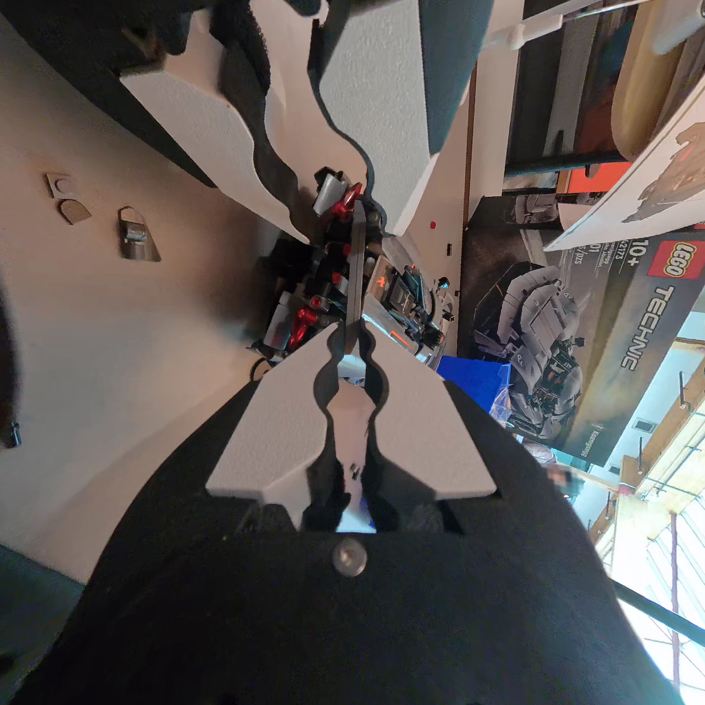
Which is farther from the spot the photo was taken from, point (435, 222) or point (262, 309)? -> point (435, 222)
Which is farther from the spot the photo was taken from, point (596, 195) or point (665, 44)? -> point (596, 195)
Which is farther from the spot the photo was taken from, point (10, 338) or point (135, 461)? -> point (135, 461)
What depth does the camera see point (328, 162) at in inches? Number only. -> 8.2
